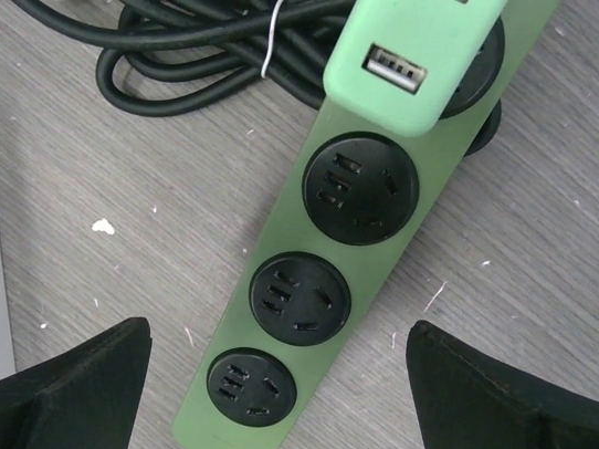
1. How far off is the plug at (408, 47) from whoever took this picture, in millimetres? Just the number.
92
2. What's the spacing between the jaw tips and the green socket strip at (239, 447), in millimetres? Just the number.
79
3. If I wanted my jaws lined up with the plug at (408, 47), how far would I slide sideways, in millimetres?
27 to the right
